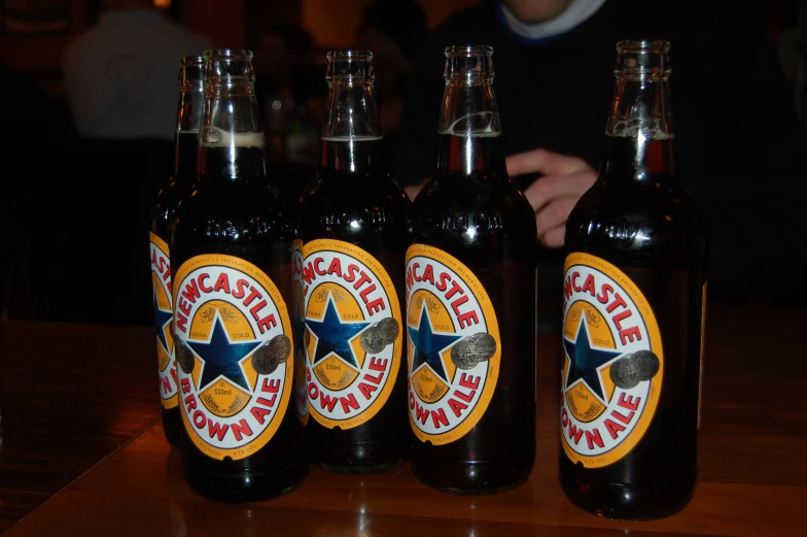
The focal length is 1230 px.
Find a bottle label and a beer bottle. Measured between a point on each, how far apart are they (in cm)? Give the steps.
Bottle label: pixel (605, 362), depth: about 65.0 cm
Beer bottle: pixel (634, 309), depth: about 64.3 cm
Difference in the image plane: about 3.1 cm
Depth difference = 65.0 - 64.3 = 0.7 cm
Total distance = sqrt(difference in the image plane^2 + depth difference^2) = sqrt(3.1^2 + 0.7^2) = 3.2 cm
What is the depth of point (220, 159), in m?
0.695
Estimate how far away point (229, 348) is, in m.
0.671
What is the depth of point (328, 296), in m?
0.704
